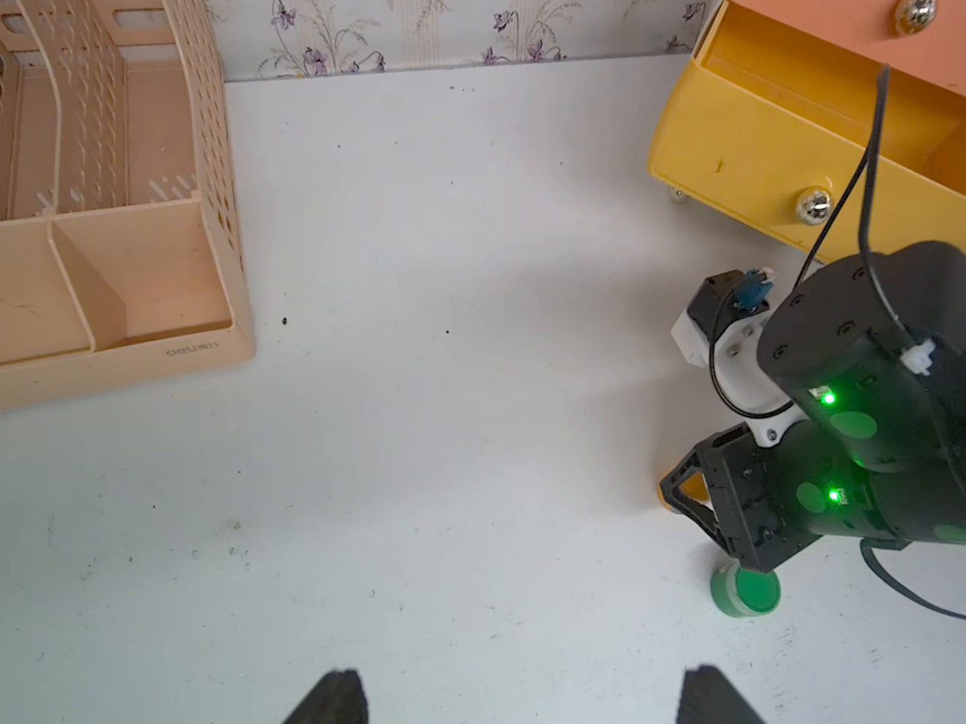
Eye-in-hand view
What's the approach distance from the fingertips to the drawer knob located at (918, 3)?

around 0.320 m

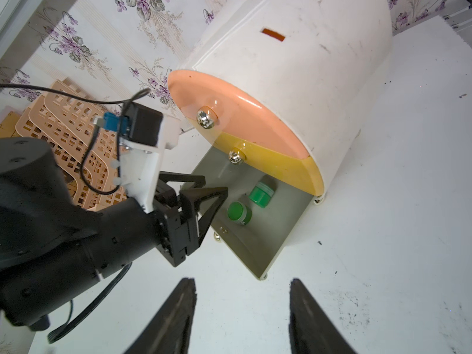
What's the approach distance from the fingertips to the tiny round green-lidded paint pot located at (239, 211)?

around 0.216 m

